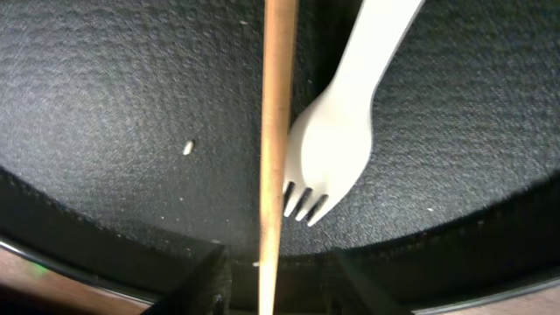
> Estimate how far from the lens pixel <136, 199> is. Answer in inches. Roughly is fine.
5 in
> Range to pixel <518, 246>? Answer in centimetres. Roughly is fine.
10 cm
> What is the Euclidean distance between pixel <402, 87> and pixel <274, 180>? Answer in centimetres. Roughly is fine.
5 cm
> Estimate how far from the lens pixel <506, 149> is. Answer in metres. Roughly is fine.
0.09 m
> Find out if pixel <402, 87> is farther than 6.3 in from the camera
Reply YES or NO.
NO
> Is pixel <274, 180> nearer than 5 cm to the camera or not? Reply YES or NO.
NO
